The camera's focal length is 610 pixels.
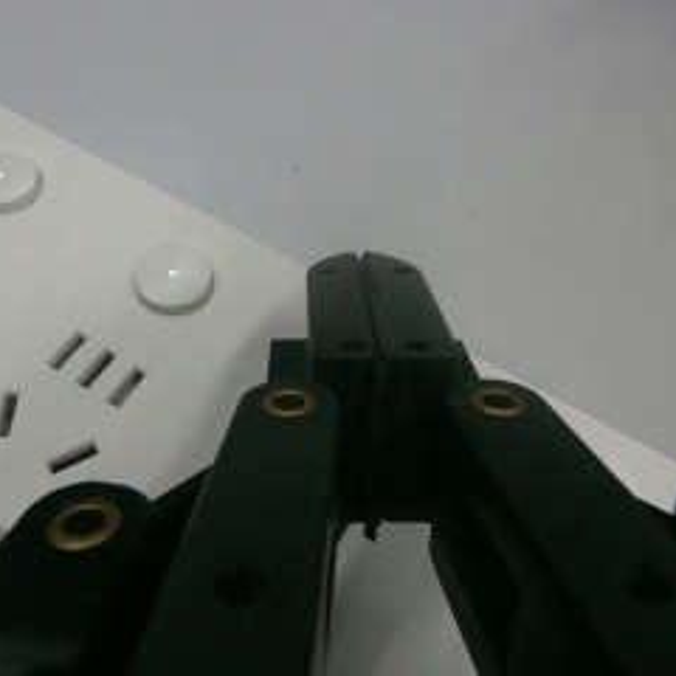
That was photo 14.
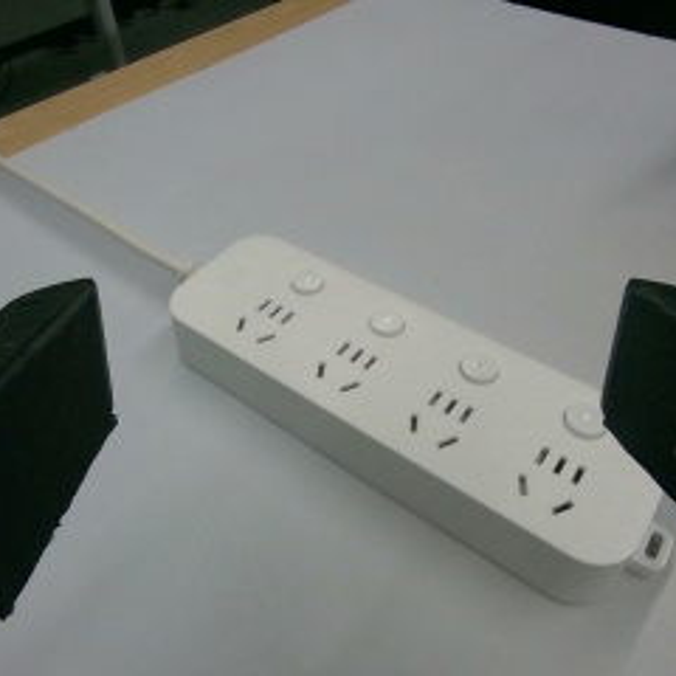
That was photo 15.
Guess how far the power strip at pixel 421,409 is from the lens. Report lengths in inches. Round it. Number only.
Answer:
9
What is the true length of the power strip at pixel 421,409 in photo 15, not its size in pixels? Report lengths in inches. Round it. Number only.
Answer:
8
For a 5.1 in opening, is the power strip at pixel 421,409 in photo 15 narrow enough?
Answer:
yes
